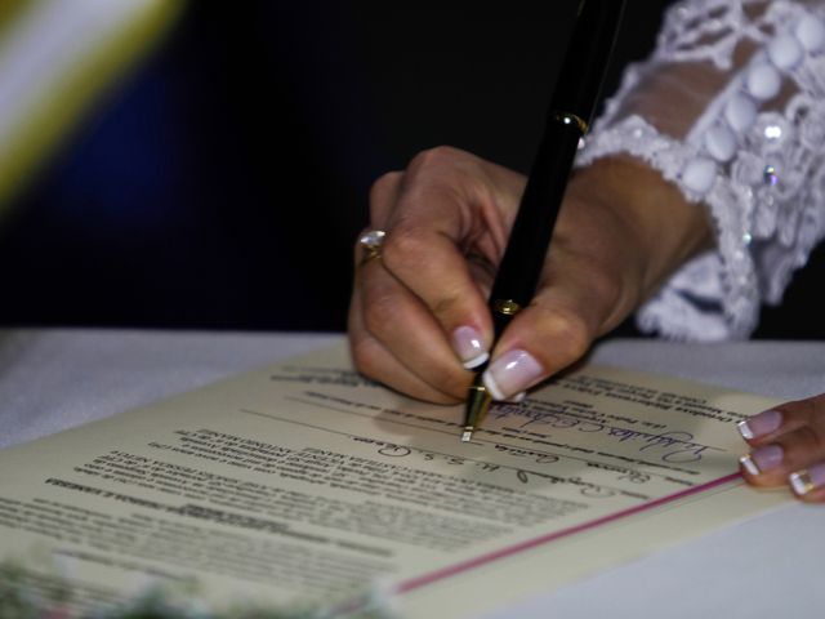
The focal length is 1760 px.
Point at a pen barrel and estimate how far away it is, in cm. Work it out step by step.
Pixel: (534, 221)
Edges: (498, 334), (567, 125)
Size in pixels = √((567 - 498)² + (334 - 125)²) = 220 px
Physical size ≈ 5.4 cm
Depth = focal length · physical size / size in pixels = 1760 · 5.4 / 220 = 43.2 cm
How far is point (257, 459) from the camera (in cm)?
40.2
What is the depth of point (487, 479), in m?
0.39
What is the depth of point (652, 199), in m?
0.51
